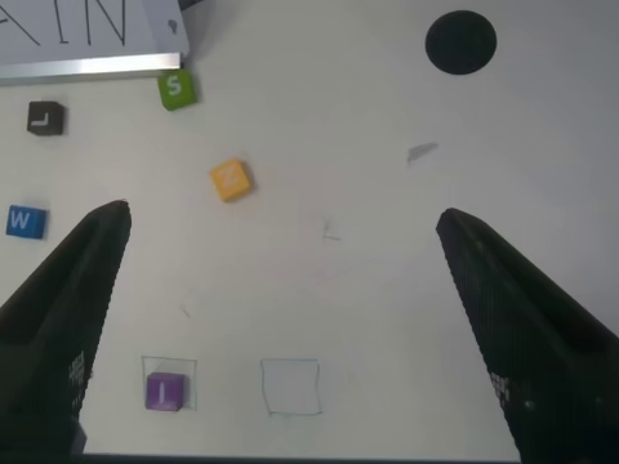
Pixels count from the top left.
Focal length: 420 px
The true width of the green square is 1.2 inches.
